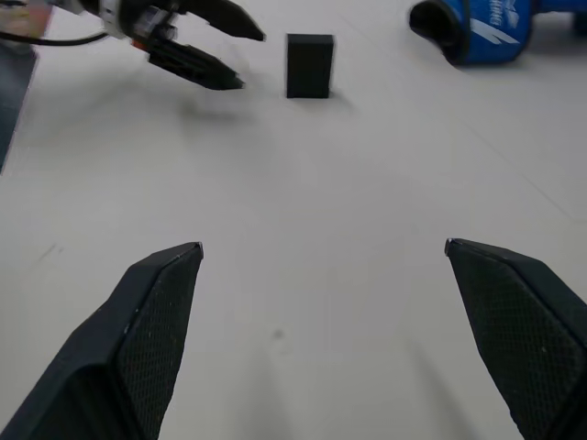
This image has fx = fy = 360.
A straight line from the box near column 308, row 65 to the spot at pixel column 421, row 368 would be 26.0cm long.
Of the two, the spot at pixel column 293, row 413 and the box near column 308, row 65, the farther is the box near column 308, row 65.
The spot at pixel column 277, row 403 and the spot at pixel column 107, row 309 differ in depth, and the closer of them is the spot at pixel column 107, row 309.
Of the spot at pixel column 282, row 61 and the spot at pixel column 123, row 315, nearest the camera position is the spot at pixel column 123, row 315.
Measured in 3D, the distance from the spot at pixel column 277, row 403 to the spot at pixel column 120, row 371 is 12.9cm.
